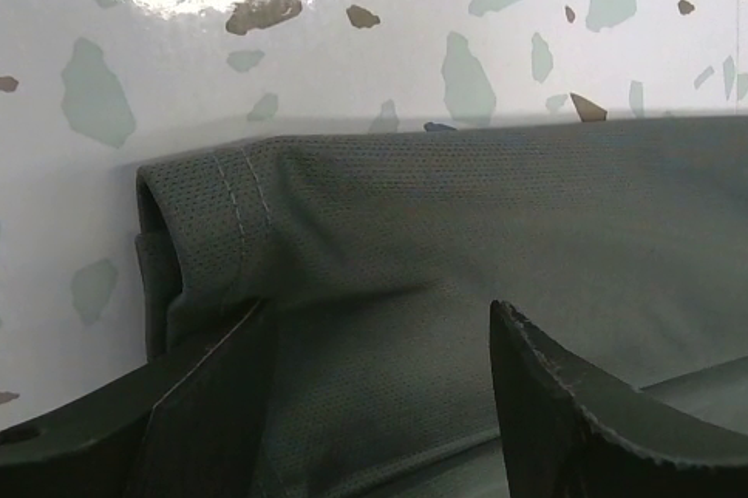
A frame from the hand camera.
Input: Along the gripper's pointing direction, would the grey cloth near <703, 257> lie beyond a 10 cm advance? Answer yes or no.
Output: no
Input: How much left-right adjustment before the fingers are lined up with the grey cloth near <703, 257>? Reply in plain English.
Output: Should be 12.0 cm right.
